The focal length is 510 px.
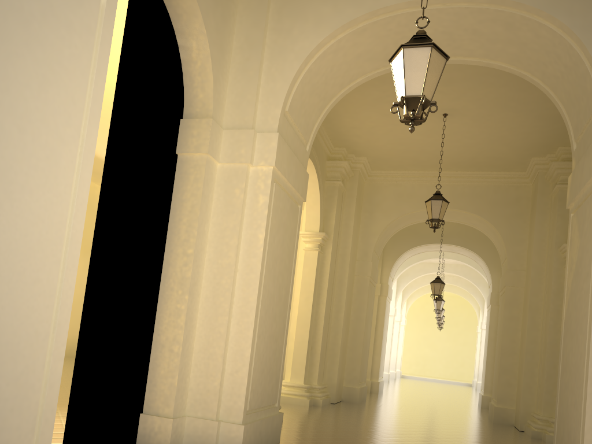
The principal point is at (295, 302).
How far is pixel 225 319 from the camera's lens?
20.0 feet

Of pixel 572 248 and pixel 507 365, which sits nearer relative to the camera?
pixel 572 248

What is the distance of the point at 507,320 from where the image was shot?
43.4 ft

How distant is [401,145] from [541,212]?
12.4 feet

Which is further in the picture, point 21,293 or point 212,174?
point 212,174

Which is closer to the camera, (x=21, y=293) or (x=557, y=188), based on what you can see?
(x=21, y=293)

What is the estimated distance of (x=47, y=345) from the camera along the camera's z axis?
296cm

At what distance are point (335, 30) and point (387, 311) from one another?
45.1 feet

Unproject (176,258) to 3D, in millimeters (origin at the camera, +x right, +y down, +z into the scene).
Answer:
(-1423, -532, 6035)

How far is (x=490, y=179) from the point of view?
13618mm

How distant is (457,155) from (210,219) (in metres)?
8.67

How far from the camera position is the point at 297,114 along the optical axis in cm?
681

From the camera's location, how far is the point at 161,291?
605 cm

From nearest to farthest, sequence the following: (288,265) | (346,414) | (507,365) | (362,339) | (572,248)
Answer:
(572,248), (288,265), (346,414), (507,365), (362,339)

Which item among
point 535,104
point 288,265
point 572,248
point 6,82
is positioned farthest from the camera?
point 535,104

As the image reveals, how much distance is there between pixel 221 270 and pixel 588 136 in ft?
15.0

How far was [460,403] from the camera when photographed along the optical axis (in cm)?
1799

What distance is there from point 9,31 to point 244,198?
3801mm

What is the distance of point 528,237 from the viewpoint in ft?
43.4

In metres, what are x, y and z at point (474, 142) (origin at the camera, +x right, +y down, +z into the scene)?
(4.20, -3.76, 11.87)

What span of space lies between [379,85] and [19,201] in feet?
28.3

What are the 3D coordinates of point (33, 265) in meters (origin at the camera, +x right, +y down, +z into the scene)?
(-1.46, -0.21, 2.82)

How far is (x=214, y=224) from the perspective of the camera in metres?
6.28
